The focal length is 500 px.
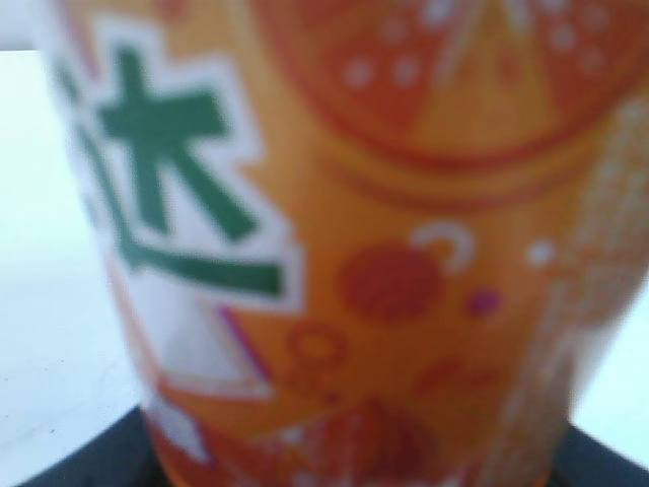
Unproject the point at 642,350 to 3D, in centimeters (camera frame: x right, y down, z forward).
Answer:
(12.7, 4.9, 20.1)

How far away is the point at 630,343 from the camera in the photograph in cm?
20.4

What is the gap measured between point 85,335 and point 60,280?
0.142 ft

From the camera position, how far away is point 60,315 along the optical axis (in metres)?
0.217

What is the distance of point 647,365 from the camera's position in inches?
7.67

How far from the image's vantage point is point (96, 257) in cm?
25.1

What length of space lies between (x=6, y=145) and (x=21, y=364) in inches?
8.96

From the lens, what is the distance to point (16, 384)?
18.7 centimetres

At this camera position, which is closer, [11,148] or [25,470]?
[25,470]

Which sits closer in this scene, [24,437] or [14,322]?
[24,437]

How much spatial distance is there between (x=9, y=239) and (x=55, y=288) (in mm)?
57

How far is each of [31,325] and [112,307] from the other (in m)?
0.032

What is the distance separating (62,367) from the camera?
193 millimetres

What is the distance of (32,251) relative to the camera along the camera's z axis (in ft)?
0.839

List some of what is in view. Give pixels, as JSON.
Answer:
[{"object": "bottle label", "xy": [345, 244]}]

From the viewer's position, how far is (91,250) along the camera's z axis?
25.6 centimetres

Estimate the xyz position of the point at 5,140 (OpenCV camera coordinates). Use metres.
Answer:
(-0.232, -0.063, 0.366)

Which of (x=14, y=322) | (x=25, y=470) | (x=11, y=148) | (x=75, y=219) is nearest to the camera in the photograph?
(x=25, y=470)
